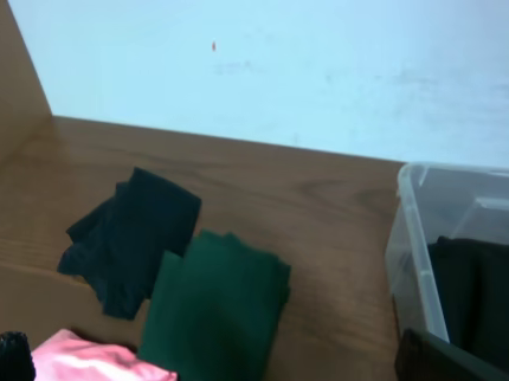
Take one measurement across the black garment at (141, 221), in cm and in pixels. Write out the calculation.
Actual size ≈ 18.0 cm
Endpoints: (91, 285), (172, 182)
Apparent size = √((172 − 91)² + (285 − 182)²) = 131 px
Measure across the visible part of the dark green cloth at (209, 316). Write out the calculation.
Actual size ≈ 13.2 cm
Endpoints: (153, 298), (272, 337)
Apparent size = √((272 − 153)² + (337 − 298)²) = 125 px
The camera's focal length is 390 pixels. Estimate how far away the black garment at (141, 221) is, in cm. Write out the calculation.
Depth = focal length × actual size / apparent size = 390 × 18.0 / 131 = 53.6 cm
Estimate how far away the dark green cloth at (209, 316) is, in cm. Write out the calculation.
Depth = focal length × actual size / apparent size = 390 × 13.2 / 125 = 41.2 cm
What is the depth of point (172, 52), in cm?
61.1
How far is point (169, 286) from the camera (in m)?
0.40
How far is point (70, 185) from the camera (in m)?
0.63
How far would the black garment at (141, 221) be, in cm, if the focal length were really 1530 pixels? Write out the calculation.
Depth = focal length × actual size / apparent size = 1530 × 18.0 / 131 = 210.2 cm
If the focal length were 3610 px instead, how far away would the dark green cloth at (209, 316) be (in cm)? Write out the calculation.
Depth = focal length × actual size / apparent size = 3610 × 13.2 / 125 = 381.2 cm
